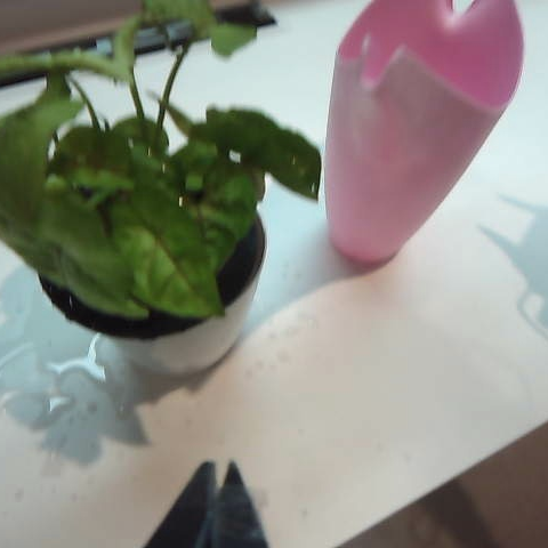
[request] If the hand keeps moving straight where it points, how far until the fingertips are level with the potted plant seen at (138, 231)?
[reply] 137 millimeters
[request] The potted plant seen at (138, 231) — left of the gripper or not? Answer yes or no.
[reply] yes
